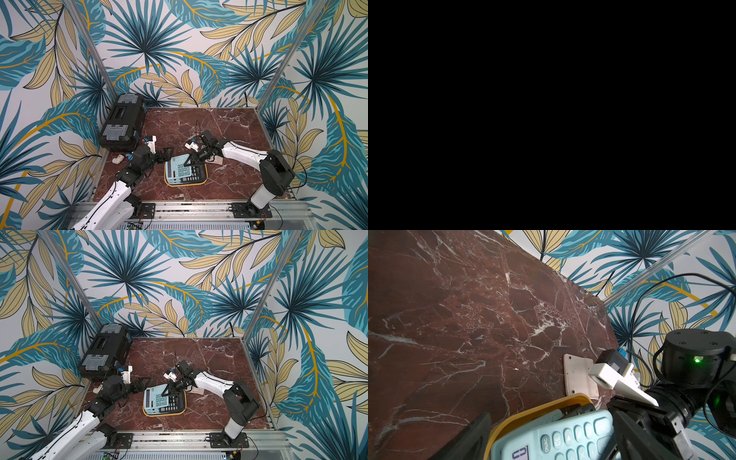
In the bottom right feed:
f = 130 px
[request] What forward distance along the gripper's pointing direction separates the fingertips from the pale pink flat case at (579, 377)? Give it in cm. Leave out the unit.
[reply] 23.6
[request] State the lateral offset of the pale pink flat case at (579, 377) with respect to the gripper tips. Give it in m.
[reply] right 0.081
